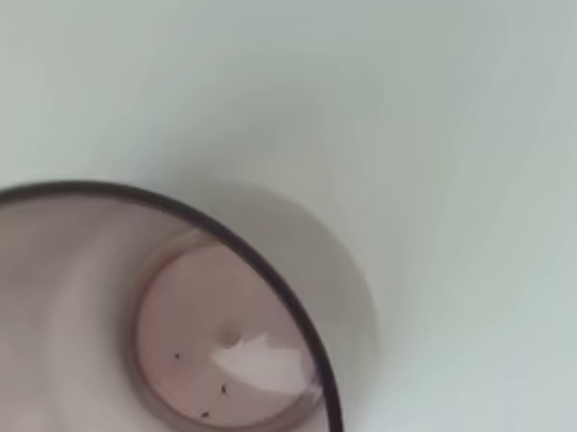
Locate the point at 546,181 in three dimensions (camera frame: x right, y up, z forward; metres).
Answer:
(0.047, 0.006, 0.233)

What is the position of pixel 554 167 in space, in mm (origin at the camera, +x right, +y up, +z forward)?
(48, 9, 233)

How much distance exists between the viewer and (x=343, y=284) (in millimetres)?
239

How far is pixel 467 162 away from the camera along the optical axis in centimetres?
23.5

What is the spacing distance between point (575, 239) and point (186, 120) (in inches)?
2.94

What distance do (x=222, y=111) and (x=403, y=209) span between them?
0.038 m

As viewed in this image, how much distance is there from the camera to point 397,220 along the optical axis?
0.780 feet

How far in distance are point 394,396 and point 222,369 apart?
33mm

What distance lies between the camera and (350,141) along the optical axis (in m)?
0.238

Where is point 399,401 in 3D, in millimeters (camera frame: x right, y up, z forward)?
(20, -35, 239)

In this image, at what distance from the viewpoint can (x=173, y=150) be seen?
243mm

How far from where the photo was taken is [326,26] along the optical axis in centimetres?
23.8

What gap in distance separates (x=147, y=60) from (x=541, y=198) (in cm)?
7.6

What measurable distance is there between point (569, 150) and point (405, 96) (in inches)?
1.24

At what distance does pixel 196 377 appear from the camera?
0.245 m

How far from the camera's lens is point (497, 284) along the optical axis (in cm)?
23.6

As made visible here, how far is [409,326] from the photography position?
238mm
